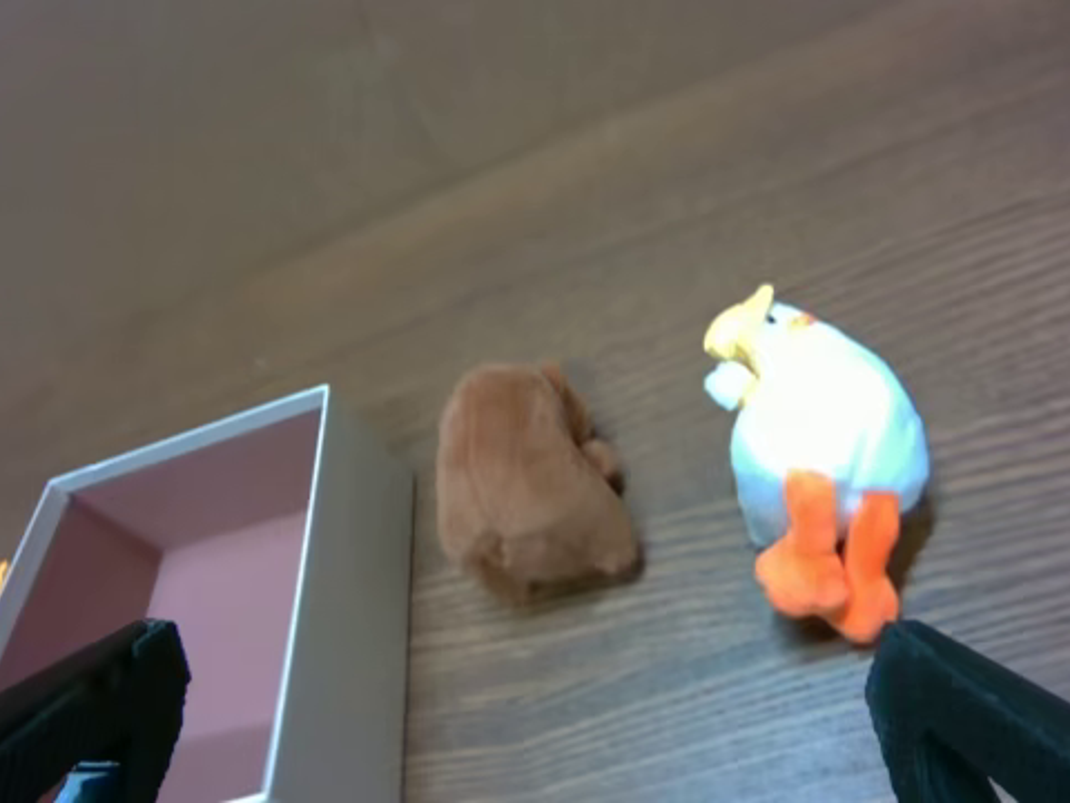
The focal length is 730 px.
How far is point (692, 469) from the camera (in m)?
0.360
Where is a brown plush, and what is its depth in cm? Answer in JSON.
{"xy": [536, 531], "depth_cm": 30.1}
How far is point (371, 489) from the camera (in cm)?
37.2
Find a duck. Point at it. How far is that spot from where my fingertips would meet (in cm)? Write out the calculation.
Where the fingertips would meet: at (515, 664), depth: about 9.5 cm
Duck: at (828, 431), depth: about 26.8 cm
Ahead = object depth - fingertip depth = 26.8 - 9.5 = 17.3 cm
Right of the fingertips: about 11.6 cm
Down from the fingertips: about -2.3 cm
Straight-line distance = sqrt(ahead^2 + right^2 + down^2) = sqrt(17.3^2 + 11.6^2 + (-2.3)^2) = 21.0 cm
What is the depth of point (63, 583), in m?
0.396
